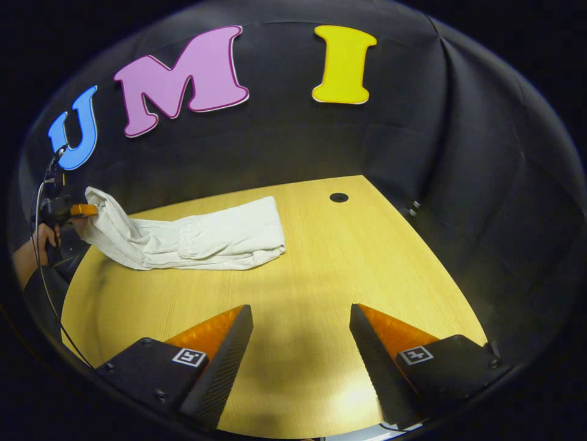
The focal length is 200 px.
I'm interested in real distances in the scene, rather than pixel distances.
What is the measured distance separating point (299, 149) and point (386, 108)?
29.7cm

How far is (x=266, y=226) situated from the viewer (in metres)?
0.436

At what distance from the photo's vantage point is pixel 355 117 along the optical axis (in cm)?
45.9

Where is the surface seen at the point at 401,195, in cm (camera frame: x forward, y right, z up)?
(64.7, 40.0, 10.7)

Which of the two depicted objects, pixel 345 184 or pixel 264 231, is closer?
pixel 264 231

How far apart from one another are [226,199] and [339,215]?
36.3cm

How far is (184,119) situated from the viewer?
384 mm

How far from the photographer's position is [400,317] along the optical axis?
0.247m

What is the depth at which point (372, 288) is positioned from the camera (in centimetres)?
30.6

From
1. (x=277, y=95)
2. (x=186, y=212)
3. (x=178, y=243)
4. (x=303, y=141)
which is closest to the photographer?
(x=277, y=95)

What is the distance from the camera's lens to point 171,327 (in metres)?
0.265

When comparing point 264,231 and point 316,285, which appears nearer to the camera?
point 316,285

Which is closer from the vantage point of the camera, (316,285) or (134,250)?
(316,285)

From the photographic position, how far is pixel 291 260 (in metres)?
0.390

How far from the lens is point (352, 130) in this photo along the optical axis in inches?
19.46

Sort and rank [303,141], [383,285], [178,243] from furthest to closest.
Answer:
[303,141], [178,243], [383,285]

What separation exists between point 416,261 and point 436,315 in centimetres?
13.7

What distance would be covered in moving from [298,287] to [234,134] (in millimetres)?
446

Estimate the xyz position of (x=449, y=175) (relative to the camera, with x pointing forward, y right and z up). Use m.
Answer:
(0.458, 0.490, 0.166)

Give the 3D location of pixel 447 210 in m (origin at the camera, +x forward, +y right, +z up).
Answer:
(0.493, 0.500, 0.041)

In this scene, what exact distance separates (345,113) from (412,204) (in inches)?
18.08

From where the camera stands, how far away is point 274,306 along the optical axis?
12.01 inches

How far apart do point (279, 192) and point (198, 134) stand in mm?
322
